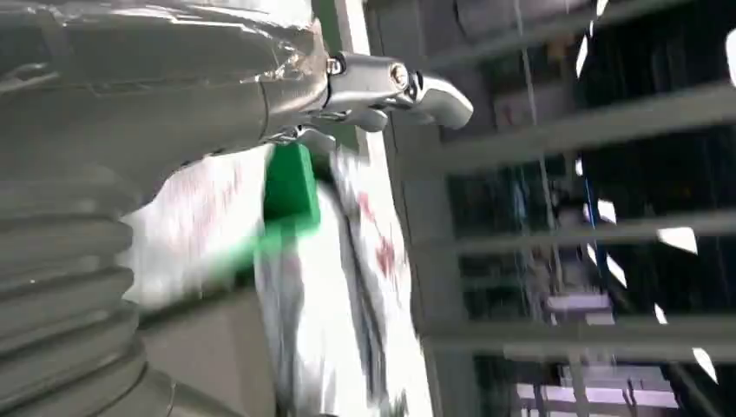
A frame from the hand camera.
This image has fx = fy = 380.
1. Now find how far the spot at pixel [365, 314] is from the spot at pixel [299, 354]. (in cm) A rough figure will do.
12 centimetres
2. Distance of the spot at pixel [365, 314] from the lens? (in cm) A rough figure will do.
49 centimetres
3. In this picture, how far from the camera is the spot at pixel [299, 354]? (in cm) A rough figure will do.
39 centimetres
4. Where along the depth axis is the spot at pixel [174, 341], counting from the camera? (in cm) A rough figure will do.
29 centimetres
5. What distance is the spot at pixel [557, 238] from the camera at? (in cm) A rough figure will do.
238 centimetres
